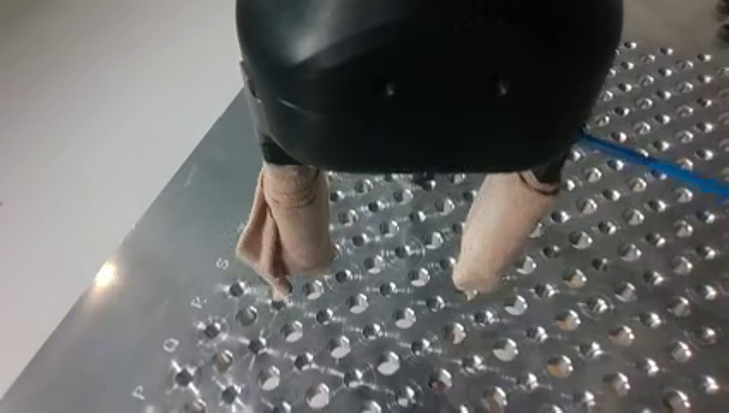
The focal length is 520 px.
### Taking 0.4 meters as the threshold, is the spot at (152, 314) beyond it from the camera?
no

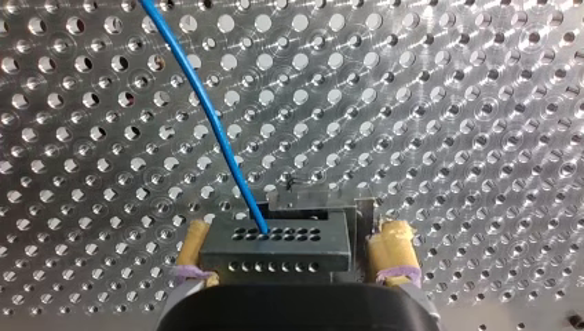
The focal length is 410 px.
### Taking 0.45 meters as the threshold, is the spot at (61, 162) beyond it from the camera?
no

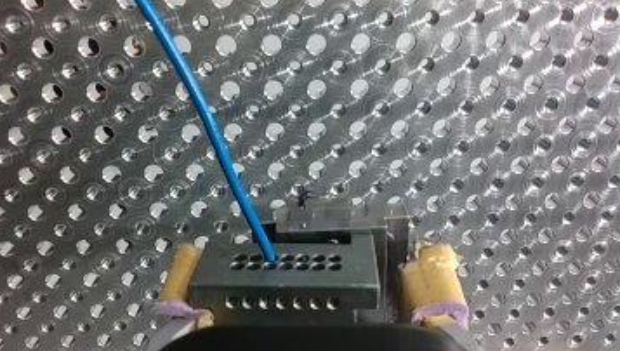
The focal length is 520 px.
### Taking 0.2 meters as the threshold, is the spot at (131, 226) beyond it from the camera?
yes

